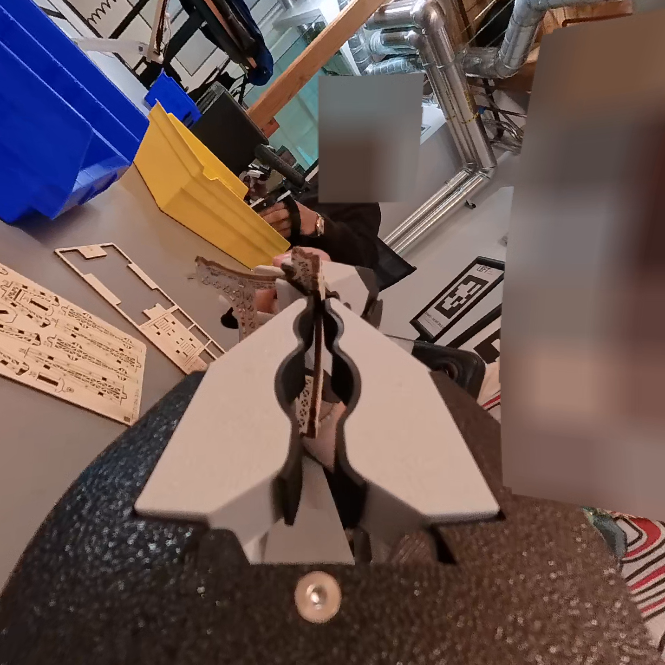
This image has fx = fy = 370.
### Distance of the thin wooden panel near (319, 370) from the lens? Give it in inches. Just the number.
5.7

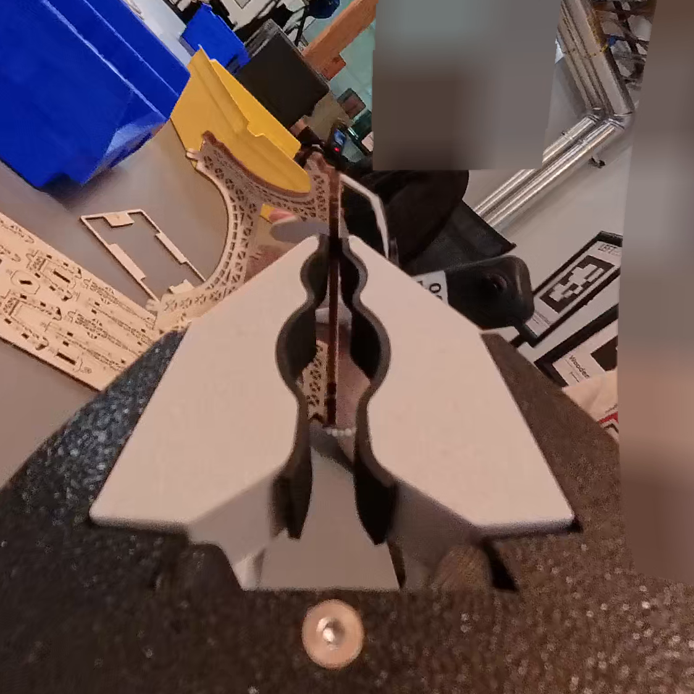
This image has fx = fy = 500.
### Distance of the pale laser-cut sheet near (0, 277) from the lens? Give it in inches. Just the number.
10.1

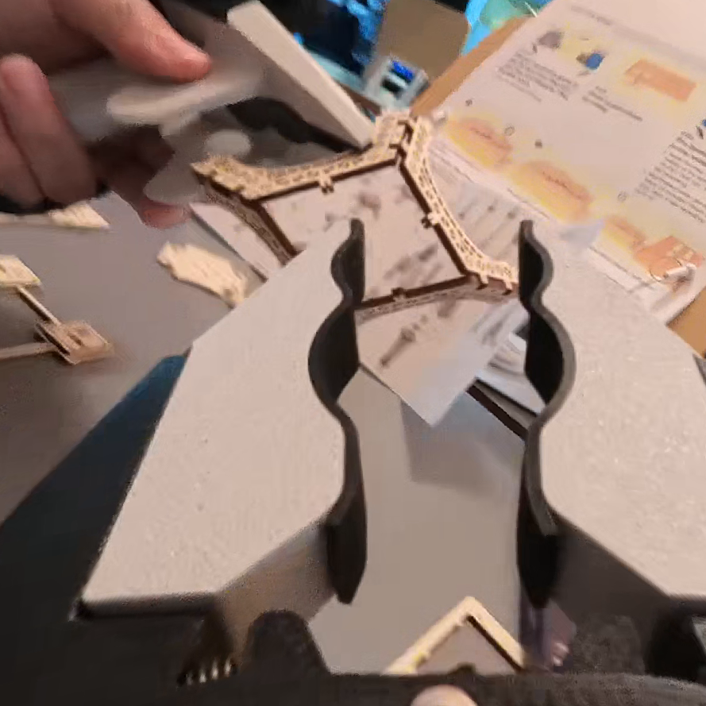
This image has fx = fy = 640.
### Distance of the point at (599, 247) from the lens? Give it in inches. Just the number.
17.2

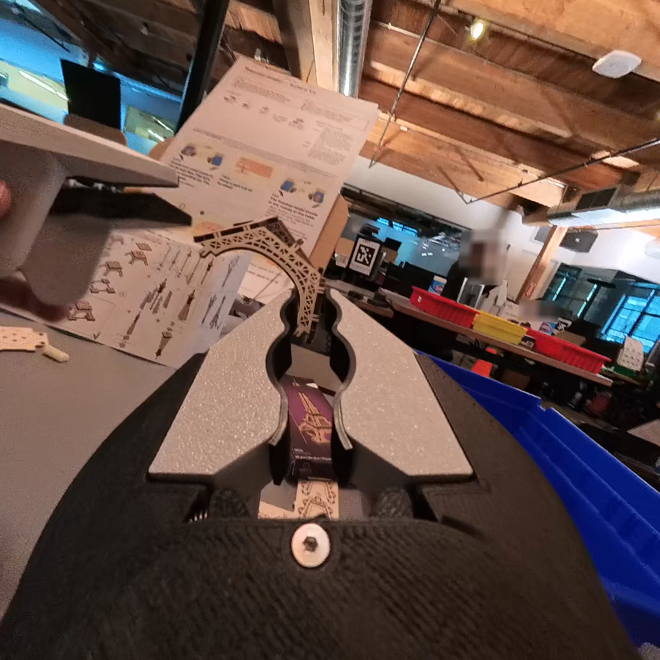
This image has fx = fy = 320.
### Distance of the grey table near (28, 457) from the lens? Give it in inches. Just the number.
8.5

